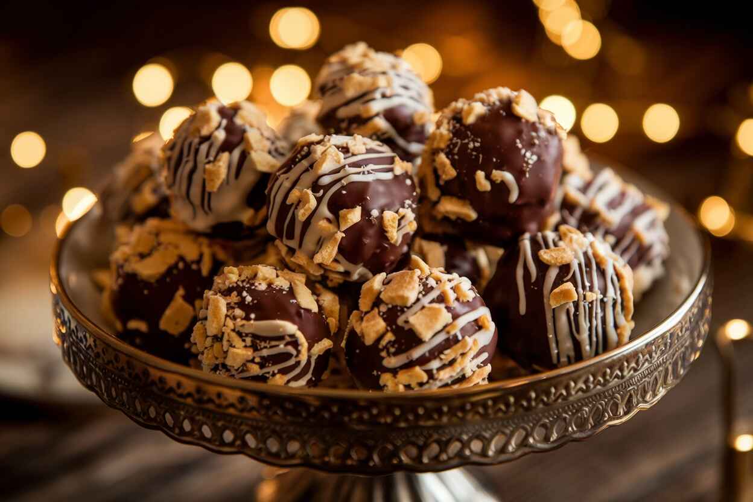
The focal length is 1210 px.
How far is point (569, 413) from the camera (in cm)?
24.5
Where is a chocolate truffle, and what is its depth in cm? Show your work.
Pixel: (615, 216)
Endpoints: (564, 158), (664, 273)
Span in the image = sqrt((664 - 564)**2 + (273 - 158)**2) = 152 px
Actual span ~ 3.7 cm
Distance = focal length * actual span / span in the image = 1210 * 3.7 / 152 = 29.5 cm
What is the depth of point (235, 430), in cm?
24.1
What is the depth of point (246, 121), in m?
0.277
